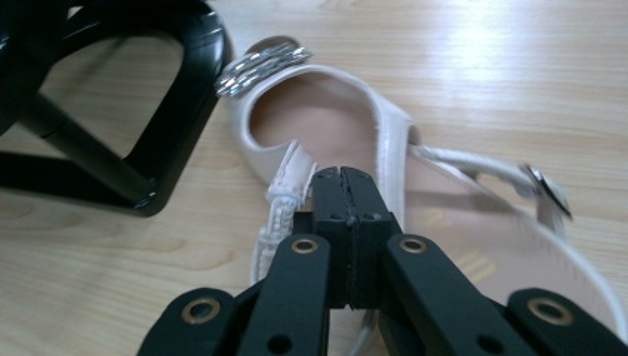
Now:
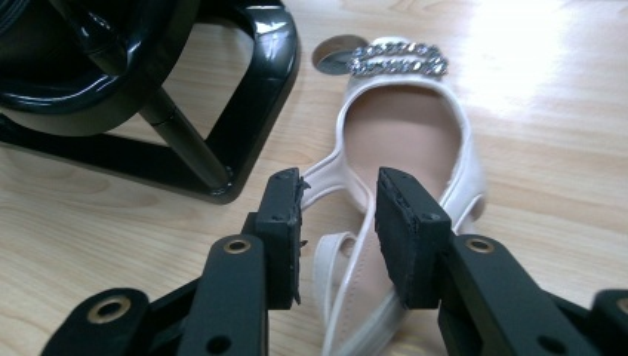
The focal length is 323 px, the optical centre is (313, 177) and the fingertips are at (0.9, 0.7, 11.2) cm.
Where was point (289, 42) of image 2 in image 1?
[219, 47]
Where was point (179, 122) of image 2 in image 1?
[72, 132]
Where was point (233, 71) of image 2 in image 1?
[163, 82]
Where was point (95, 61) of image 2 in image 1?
out of view
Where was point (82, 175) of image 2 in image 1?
[6, 201]
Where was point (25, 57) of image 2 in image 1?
out of view
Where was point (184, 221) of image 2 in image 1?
[109, 238]
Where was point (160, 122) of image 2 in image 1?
[49, 133]
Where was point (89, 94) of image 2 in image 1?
out of view
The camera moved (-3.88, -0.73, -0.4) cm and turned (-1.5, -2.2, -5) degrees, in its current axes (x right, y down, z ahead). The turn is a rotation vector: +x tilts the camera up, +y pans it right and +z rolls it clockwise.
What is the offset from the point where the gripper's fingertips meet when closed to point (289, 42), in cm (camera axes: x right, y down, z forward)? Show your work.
Same point in image 1: (219, 47)
Lens distortion: small
With the camera's turn undone = (219, 47) rotated by (1.5, 2.2, 5) degrees = (243, 31)
Shift in x = 243 − 289 = -46 px
Pixels from centre = 243 − 313 = -70 px
Depth = (focal length × move right − pixels from centre × move ahead) ÷ shift = (323 × (-3.88) − (-70) × (-0.4)) ÷ (-46) = (-1253.24 − 28) ÷ (-46) = -1281.24 ÷ (-46) = 27.9 cm
Right of the camera = (x − centre x) × depth ÷ focal length = (289 − 313) × 27.9 ÷ 323 = -2.1 cm
Down from the camera = (y − centre y) × depth ÷ focal length = (42 − 177) × 27.9 ÷ 323 = -11.7 cm
From the fingertips = (right, down, depth) − fingertips = (-2.1, -11.7, 27.9) − (0.9, 0.7, 11.2) = (-3.0, -12.4, 16.7) cm
Between the fingers? no
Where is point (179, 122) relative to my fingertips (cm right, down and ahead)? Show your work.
Same point in image 1: (72, 132)
Lens distortion: small
With the camera's turn undone = (72, 132) rotated by (1.5, 2.2, 5) degrees = (95, 105)
Shift in x = 95 − 179 = -84 px
Pixels from centre = 95 − 313 = -218 px
Depth = (focal length × move right − pixels from centre × move ahead) ÷ shift = (323 × (-3.88) − (-218) × (-0.4)) ÷ (-84) = (-1253.24 − 87.2) ÷ (-84) = -1340.44 ÷ (-84) = 16.0 cm
Right of the camera = (x − centre x) × depth ÷ focal length = (179 − 313) × 16.0 ÷ 323 = -6.6 cm
Down from the camera = (y − centre y) × depth ÷ focal length = (122 − 177) × 16.0 ÷ 323 = -2.7 cm
From the fingertips = (right, down, depth) − fingertips = (-6.6, -2.7, 16.0) − (0.9, 0.7, 11.2) = (-7.5, -3.4, 4.8) cm
Between the fingers? no
